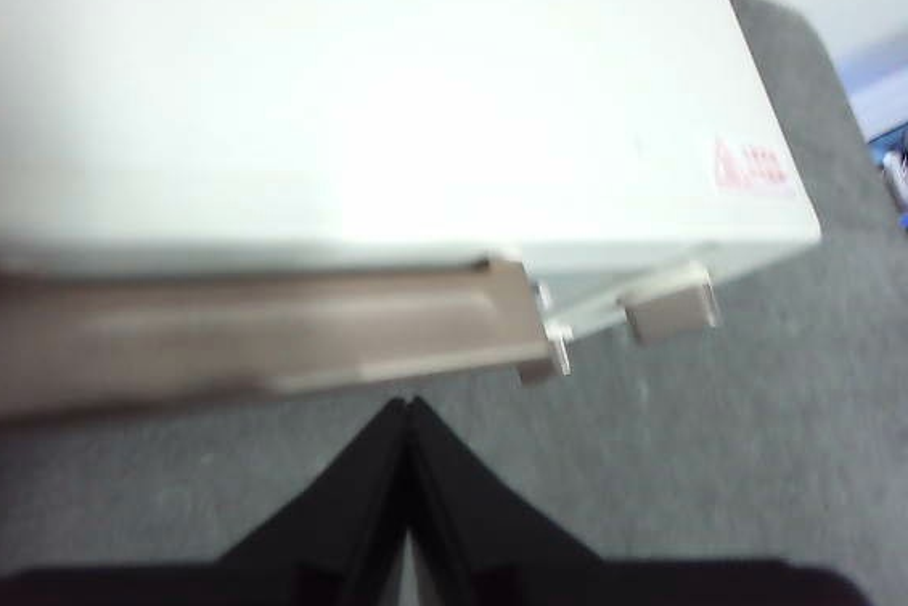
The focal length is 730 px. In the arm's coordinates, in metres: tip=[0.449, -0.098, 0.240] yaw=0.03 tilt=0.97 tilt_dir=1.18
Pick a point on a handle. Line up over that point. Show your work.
Handle: pixel (235, 339)
Where the gripper would land: (366, 469)
Error right in the picture ≈ -0.025 m
Error up in the picture ≈ 0.023 m
Picture right, in the arm's axes = (cos(yaw), sin(yaw)) = (cos(0.03), sin(0.03)) = (1.000, 0.030)
Picture up, in the arm's axes = (-sin(yaw), cos(yaw)) = (-0.030, 1.000)
Move = error right × picture right + error up × picture up = -0.025 × (1.000, 0.030) + 0.023 × (-0.030, 1.000) = (-0.026, 0.022) m
Goal = tip + move = (0.449, -0.098) + (-0.026, 0.022) = (0.423, -0.076) m
Distance to move = √((-0.026)² + 0.022²) = 0.034 m
Lined up already (within 0.02 m)? 0.034 ≥ 0.02, so no
